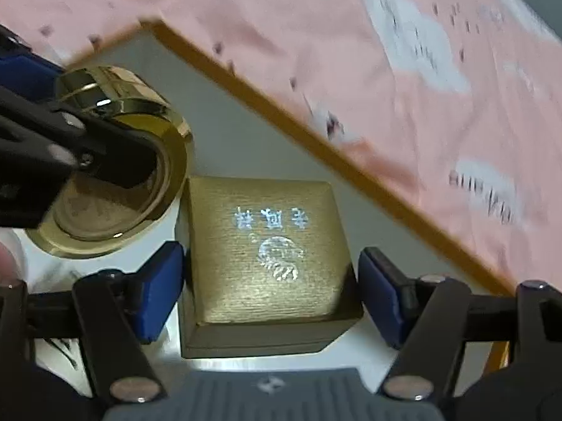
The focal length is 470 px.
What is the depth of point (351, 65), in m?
0.543
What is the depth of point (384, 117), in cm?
52.6
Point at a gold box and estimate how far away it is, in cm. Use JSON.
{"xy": [272, 285], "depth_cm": 13.2}
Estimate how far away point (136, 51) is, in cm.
29.5
